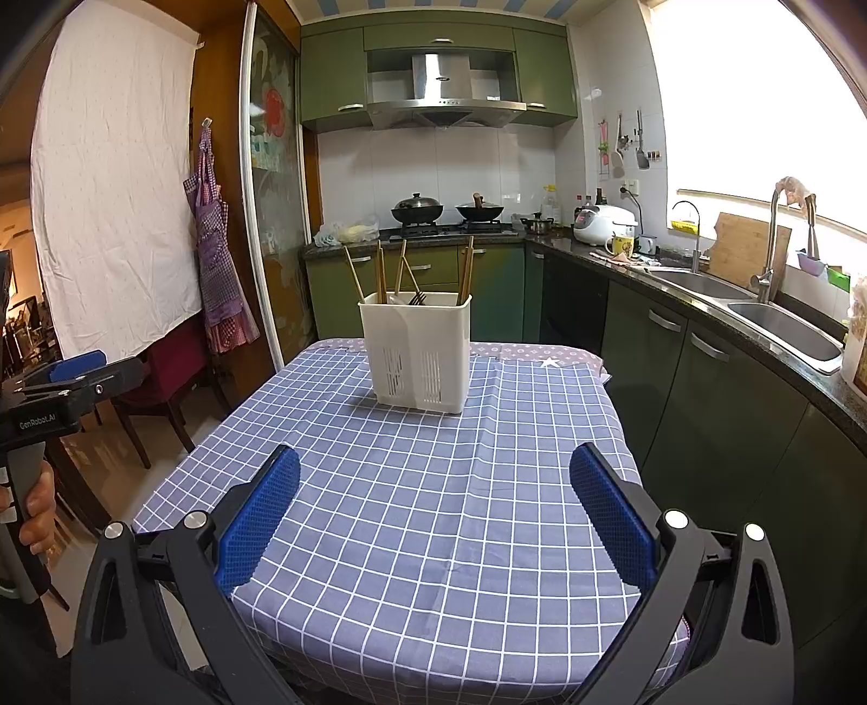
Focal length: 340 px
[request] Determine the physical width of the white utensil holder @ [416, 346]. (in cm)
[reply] about 14.1 centimeters
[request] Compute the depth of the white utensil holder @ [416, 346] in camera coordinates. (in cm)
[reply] about 43.1 centimeters
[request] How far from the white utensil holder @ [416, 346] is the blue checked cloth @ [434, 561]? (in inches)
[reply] about 10.3 inches
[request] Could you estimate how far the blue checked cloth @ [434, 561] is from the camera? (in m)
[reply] about 0.261 meters
